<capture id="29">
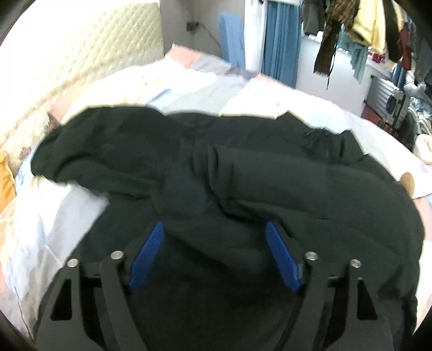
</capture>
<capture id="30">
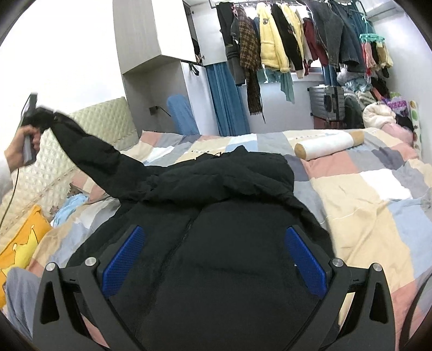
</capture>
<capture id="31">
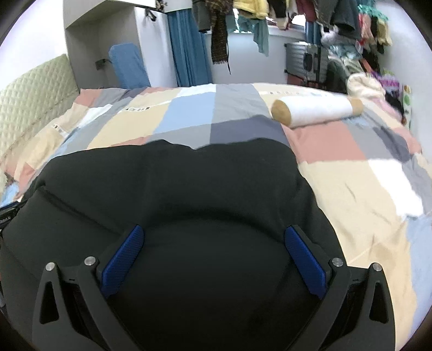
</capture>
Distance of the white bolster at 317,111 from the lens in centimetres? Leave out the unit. 34.6
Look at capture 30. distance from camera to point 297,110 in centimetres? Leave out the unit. 205.5
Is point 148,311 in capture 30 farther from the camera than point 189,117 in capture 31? No.
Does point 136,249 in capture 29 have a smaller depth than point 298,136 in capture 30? Yes.
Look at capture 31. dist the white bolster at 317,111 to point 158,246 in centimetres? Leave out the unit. 43.7
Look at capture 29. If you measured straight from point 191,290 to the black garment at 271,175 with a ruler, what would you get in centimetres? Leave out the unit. 13.5
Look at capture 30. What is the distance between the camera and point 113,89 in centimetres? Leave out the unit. 117.9
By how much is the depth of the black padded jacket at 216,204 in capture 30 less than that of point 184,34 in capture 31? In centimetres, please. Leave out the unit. 100.8
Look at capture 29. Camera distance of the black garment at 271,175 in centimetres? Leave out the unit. 15.6
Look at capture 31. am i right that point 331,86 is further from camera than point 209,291 Yes.
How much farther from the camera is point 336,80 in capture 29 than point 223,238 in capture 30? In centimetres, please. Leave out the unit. 106.9
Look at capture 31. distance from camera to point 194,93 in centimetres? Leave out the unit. 62.2
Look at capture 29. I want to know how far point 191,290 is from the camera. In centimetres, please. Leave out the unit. 13.1
